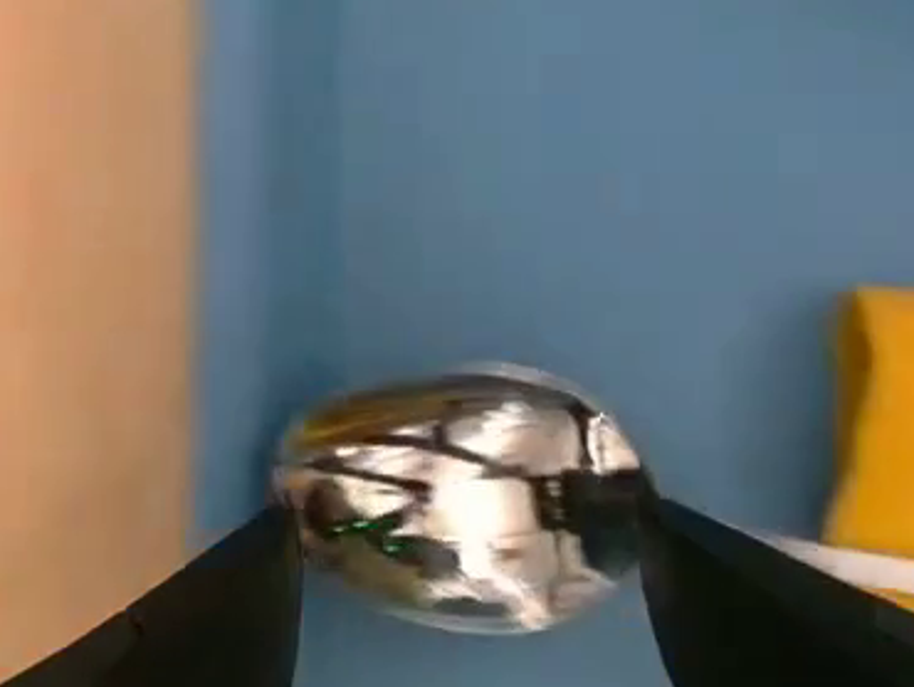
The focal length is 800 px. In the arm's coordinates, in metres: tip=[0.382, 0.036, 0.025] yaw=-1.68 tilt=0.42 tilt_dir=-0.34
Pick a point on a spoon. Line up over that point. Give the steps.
Spoon: pixel (458, 497)
Where the gripper would land: (458, 525)
Error right in the picture ≈ 0.000 m
Error up in the picture ≈ 0.004 m
Picture right, in the arm's axes = (cos(yaw), sin(yaw)) = (cos(-1.68), sin(-1.68)) = (-0.109, -0.994)
Picture up, in the arm's axes = (-sin(yaw), cos(yaw)) = (0.994, -0.109)
Move = error right × picture right + error up × picture up = 0.000 × (-0.109, -0.994) + 0.004 × (0.994, -0.109) = (0.004, 0.000) m
Target = tip + move = (0.382, 0.036) + (0.004, 0.000) = (0.386, 0.036) m
Distance to move = √(0.004² + 0.000²) = 0.004 m
Lined up to begin with (within 0.02 m)? 0.004 < 0.02, so yes
